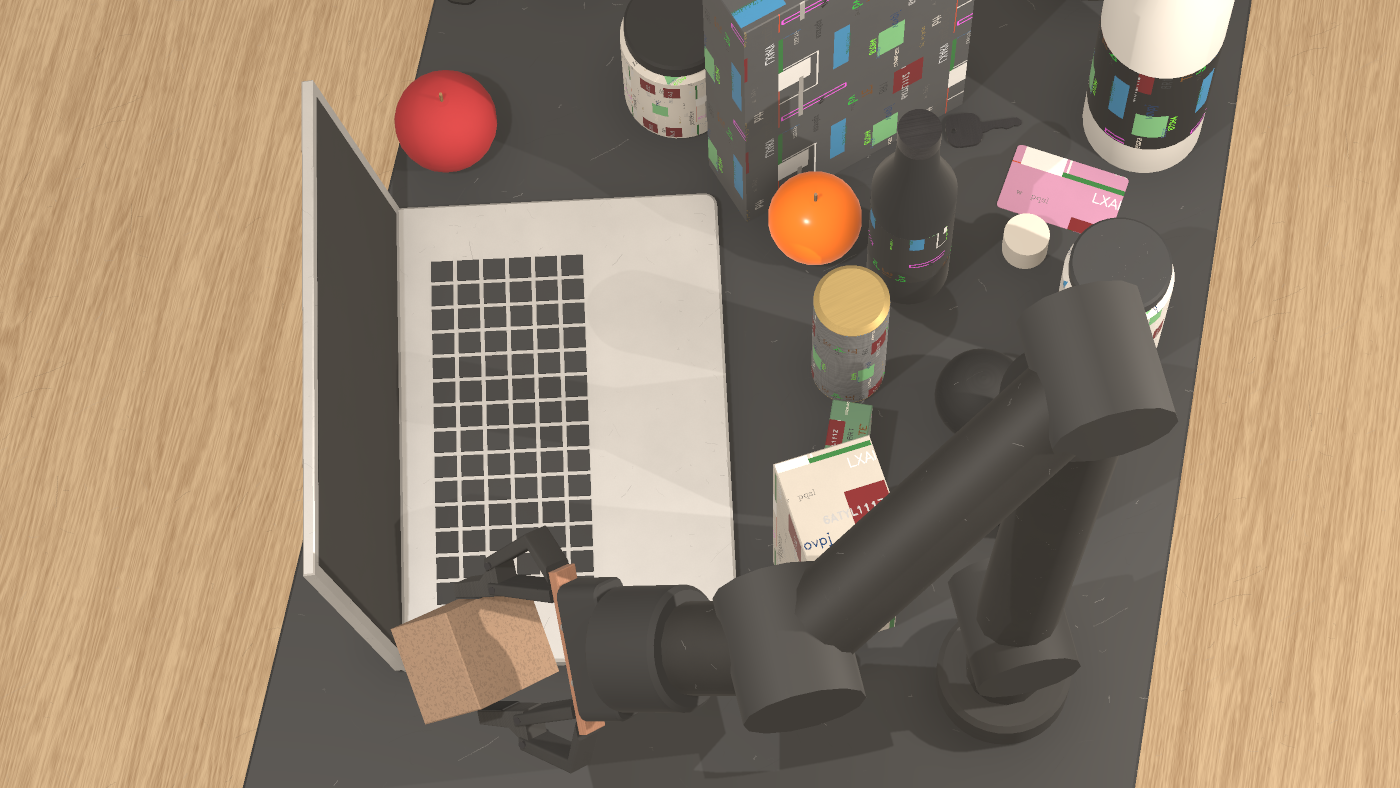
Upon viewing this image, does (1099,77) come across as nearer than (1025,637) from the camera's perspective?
No

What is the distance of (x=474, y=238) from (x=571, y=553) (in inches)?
10.05

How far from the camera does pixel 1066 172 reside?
2.587 meters

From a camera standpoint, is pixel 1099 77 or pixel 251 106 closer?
pixel 1099 77

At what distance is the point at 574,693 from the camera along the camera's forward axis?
206.4cm

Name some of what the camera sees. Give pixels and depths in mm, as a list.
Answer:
- card (1060, 190): 2582 mm
- key (973, 128): 2600 mm

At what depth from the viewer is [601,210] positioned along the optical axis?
2.571 m

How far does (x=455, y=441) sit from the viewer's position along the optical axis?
8.221 feet

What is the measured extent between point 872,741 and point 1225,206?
3.786 feet

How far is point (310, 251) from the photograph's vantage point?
2.331 metres

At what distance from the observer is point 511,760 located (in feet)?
7.980

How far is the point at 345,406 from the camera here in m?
2.365

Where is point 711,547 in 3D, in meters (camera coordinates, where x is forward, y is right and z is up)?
(2.474, 0.008, -0.108)

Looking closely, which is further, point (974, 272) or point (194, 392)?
point (194, 392)

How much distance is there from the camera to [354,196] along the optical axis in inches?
96.49

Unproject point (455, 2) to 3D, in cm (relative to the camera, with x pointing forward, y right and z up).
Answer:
(264.7, -18.5, 29.6)

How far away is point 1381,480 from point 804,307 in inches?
38.16

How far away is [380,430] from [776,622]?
578 millimetres
